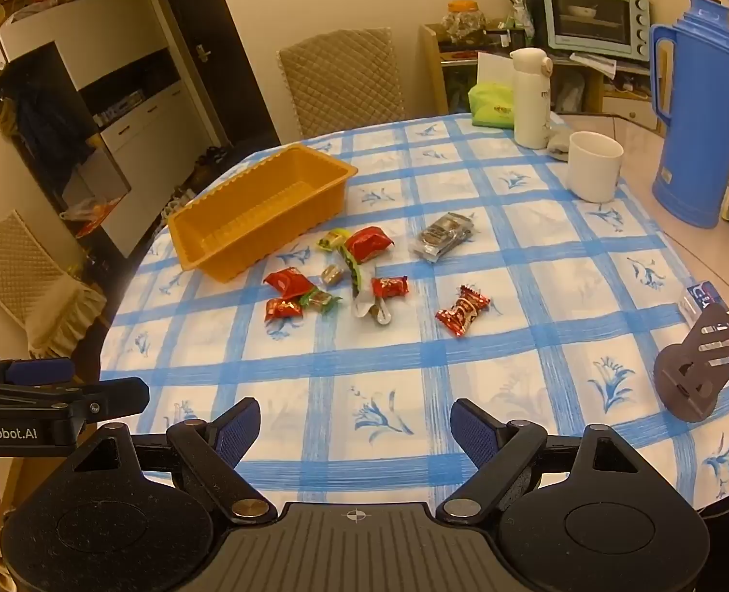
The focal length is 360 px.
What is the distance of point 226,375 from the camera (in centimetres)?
37.6

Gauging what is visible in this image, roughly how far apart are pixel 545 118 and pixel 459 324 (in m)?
0.44

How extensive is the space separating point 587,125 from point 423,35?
78.4 centimetres

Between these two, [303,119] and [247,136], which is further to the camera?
[247,136]

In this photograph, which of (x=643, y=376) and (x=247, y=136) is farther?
(x=247, y=136)

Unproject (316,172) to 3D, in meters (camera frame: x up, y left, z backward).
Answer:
(0.207, 0.078, -0.575)

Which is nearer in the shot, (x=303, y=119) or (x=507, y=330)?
(x=507, y=330)

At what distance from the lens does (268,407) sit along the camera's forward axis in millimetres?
337

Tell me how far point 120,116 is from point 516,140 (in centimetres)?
260.5

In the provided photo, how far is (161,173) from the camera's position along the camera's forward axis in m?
2.33

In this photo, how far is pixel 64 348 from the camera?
4.372 feet

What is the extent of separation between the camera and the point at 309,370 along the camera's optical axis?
358 millimetres

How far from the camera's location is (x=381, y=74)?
116.4 cm

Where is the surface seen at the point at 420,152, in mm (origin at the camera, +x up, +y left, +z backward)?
(264, -102, -625)

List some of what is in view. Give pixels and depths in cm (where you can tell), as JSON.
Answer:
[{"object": "grey stand", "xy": [700, 365]}, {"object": "long green wrapper", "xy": [354, 268], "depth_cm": 39.8}, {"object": "empty orange tray", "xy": [183, 230]}, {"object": "red candy", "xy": [463, 312], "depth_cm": 34.6}, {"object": "white cup", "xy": [593, 167], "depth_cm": 39.4}, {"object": "clear packet", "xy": [446, 234]}]

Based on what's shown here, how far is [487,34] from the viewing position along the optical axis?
939mm

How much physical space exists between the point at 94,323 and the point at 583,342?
2039mm

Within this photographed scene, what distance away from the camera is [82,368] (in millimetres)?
1447
